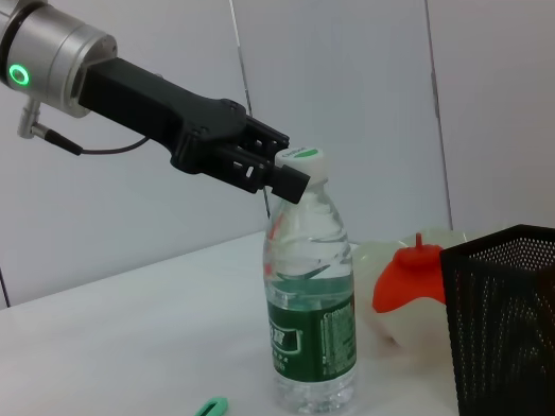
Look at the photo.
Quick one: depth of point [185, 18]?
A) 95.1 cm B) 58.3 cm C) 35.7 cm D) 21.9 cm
A)
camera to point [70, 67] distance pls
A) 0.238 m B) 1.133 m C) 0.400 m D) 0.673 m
C)
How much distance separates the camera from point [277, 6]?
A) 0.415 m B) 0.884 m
B)
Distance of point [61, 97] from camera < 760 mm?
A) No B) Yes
B)
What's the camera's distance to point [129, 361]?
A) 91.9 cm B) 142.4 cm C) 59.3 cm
C)
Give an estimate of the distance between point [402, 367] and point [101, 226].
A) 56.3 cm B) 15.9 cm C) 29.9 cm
A)
